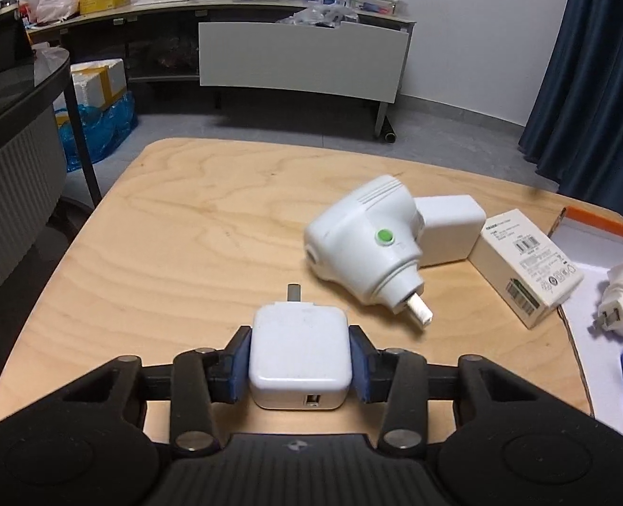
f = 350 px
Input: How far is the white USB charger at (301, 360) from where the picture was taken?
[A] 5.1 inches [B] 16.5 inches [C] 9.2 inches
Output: [A]
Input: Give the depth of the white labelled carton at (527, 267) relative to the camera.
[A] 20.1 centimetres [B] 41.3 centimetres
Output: [A]
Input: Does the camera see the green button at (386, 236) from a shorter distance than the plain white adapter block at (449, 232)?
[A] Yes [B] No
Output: [A]
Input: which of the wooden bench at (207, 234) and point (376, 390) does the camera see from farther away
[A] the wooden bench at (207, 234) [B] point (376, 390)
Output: [A]
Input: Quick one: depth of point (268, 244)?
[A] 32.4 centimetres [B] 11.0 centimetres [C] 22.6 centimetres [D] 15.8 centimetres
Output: [C]
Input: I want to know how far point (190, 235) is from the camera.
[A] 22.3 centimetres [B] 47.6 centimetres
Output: [A]
